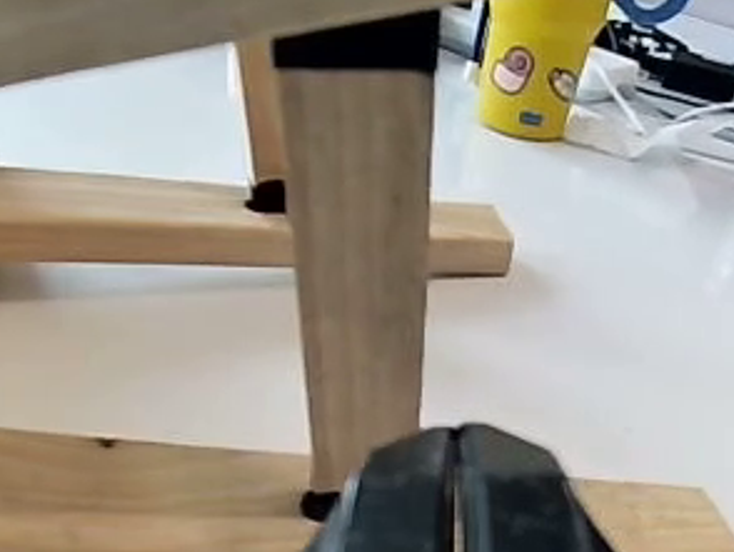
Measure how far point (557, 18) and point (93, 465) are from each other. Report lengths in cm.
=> 46.0 cm
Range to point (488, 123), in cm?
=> 57.6 cm
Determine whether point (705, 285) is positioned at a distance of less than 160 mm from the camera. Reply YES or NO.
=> NO
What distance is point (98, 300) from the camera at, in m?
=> 0.293 m
